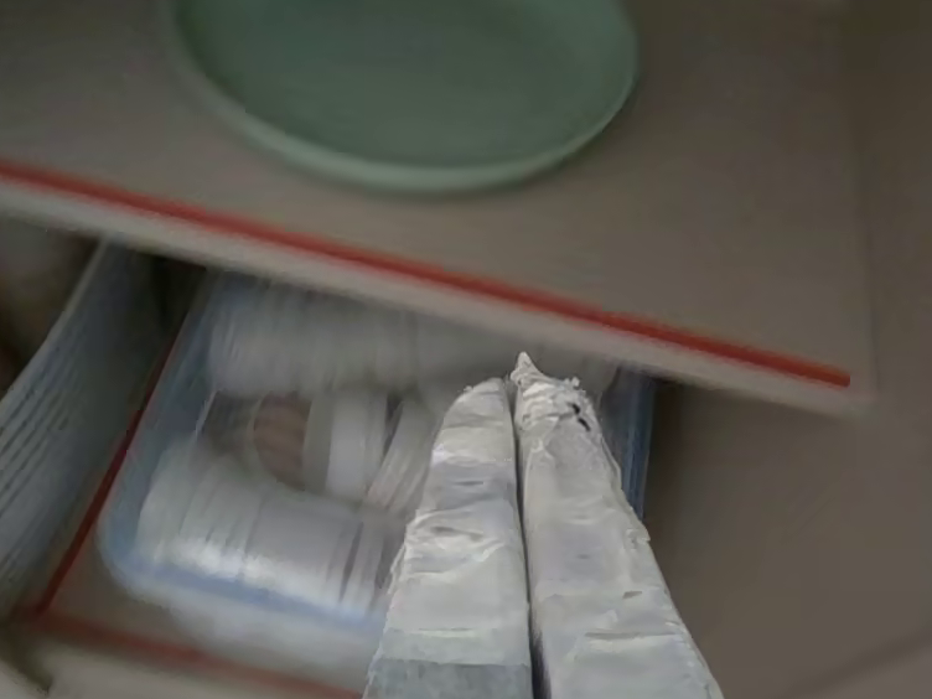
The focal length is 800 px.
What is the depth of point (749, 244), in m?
0.33
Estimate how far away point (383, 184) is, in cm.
31.1
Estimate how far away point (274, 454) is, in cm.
49.7
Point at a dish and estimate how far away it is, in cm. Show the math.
Position in the image: (403, 82)
Edge pixels: (198, 94), (630, 94)
Size in pixels = 630 - 198 = 432 px
Real size ~ 18.1 cm
Depth = focal length * real size / size in pixels = 800 * 18.1 / 432 = 33.5 cm
